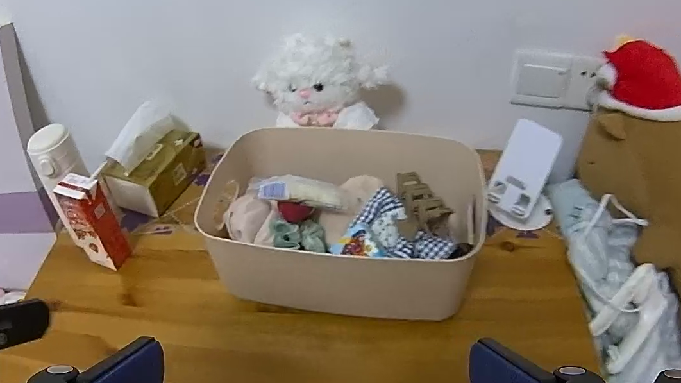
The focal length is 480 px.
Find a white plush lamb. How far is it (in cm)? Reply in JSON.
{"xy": [313, 80], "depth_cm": 56.9}
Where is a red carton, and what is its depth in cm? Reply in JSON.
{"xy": [86, 204], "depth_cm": 52.4}
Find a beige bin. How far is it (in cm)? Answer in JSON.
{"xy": [392, 289], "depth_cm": 46.5}
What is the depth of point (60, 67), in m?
0.682
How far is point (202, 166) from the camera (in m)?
0.739
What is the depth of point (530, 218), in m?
0.619
